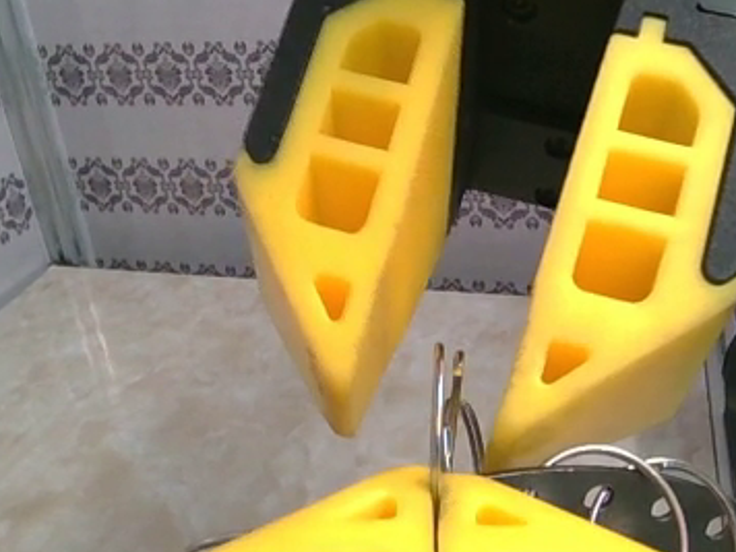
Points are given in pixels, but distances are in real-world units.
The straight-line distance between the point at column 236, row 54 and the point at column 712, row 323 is 31in.
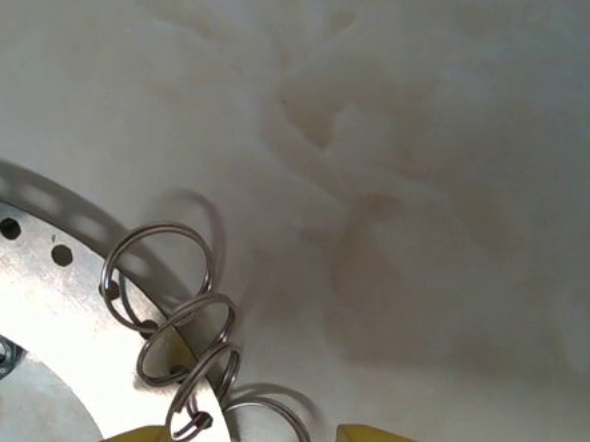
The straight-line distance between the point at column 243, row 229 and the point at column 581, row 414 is 3in.
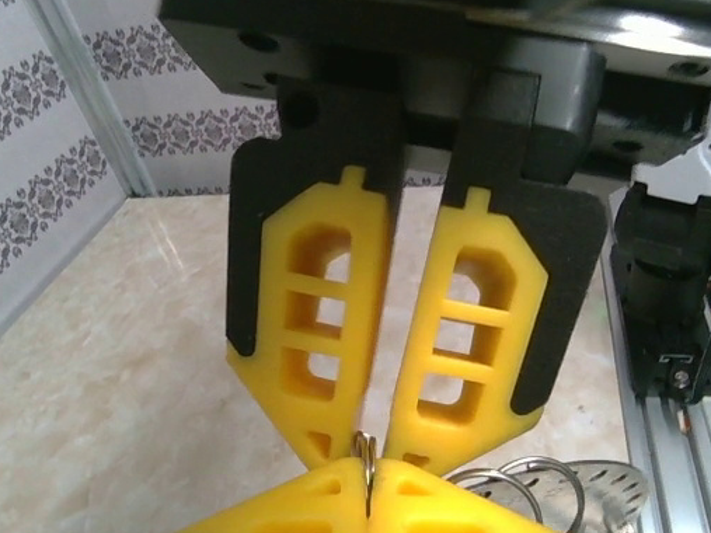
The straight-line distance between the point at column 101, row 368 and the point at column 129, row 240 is 10in.
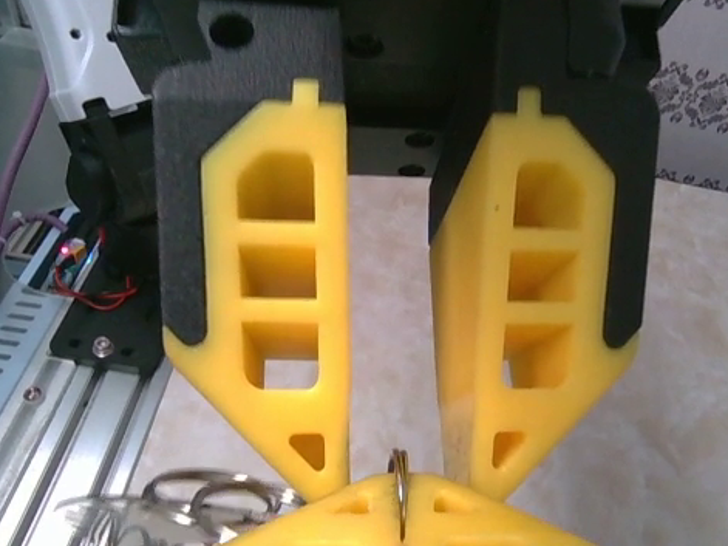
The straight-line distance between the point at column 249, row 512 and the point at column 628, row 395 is 12in.
